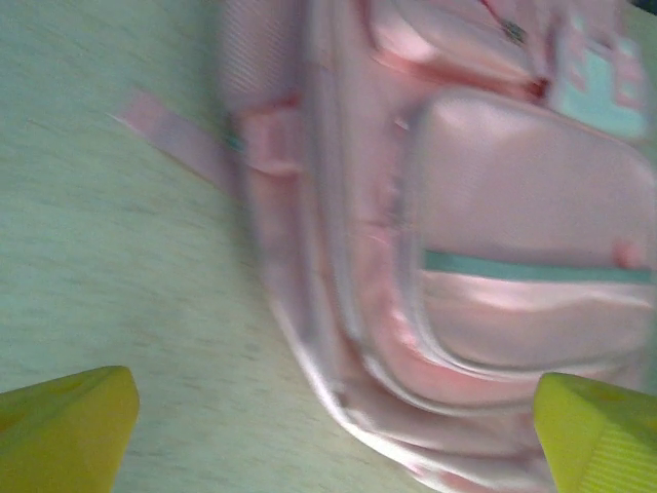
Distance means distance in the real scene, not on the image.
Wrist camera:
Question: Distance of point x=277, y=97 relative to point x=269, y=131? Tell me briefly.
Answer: Straight line: 1.9 cm.

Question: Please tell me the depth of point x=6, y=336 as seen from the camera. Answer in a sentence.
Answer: The camera is 20.6 cm from point x=6, y=336.

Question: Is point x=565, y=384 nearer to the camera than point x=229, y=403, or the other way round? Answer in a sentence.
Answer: Point x=565, y=384 is closer to the camera.

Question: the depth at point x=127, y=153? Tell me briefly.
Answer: Roughly 24.2 cm from the viewpoint.

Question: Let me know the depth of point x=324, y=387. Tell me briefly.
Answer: Looks like 20.1 cm.

